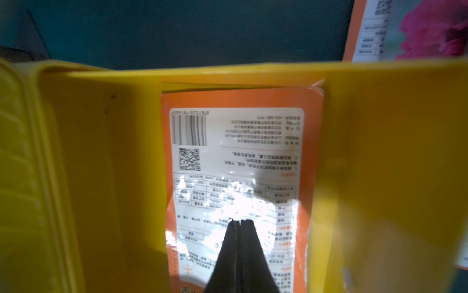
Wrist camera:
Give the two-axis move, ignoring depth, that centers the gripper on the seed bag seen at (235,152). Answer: Move the gripper 0.4 centimeters to the left and 2.5 centimeters up.
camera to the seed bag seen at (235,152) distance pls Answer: Looks like 12.3 centimeters.
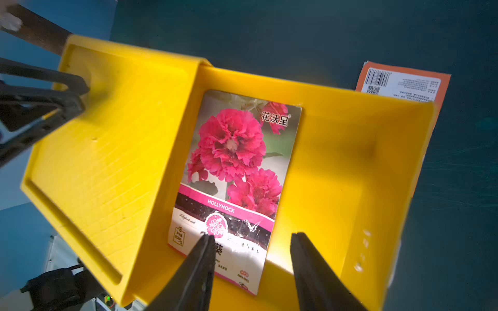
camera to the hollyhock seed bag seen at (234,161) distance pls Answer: Looks like 17.2 centimeters.
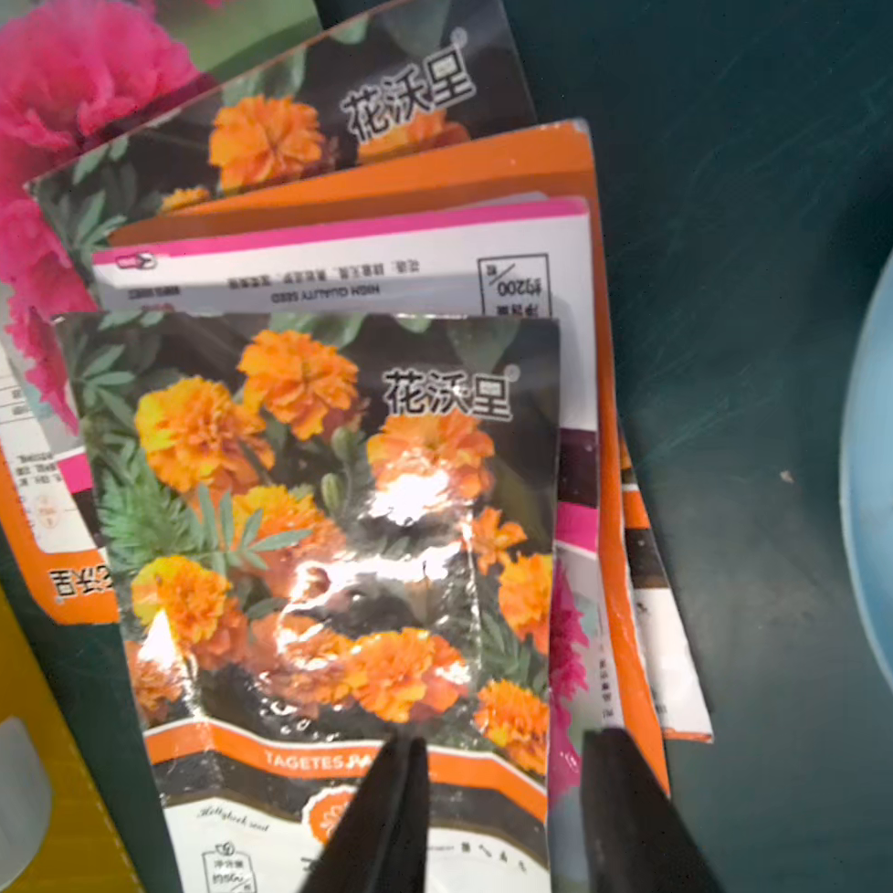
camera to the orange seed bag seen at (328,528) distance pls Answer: Looks like 13.7 centimeters.
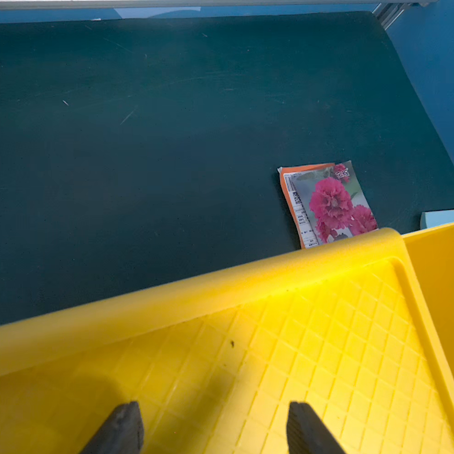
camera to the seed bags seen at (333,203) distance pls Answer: Looks like 42.3 centimeters.
